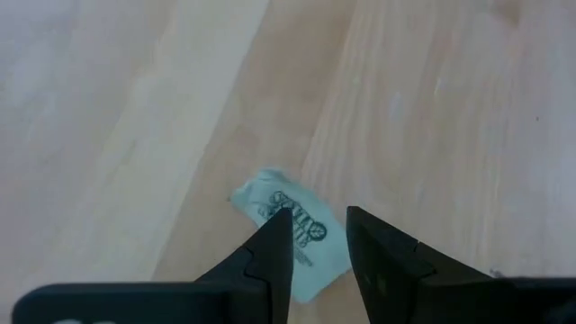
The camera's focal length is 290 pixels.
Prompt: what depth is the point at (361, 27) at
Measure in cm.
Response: 16 centimetres

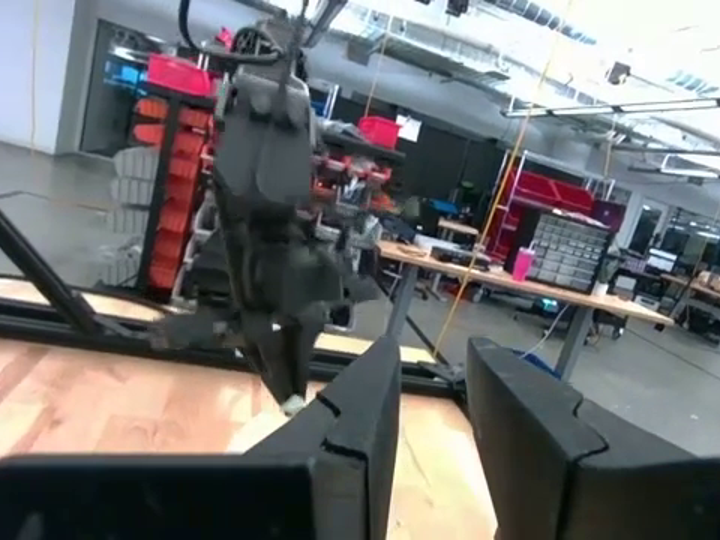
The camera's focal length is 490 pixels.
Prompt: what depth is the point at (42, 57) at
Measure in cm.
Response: 465 centimetres

